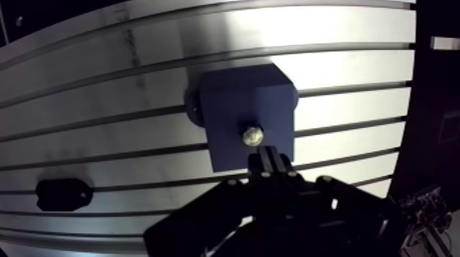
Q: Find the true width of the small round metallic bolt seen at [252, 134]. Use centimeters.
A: About 1.7 centimeters across.
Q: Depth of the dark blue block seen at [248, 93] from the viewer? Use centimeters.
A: Around 20.2 centimeters.
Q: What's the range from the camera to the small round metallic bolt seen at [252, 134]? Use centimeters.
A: 20.8 centimeters.
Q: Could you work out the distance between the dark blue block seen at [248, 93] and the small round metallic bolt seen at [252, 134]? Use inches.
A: They're about 1.3 inches apart.
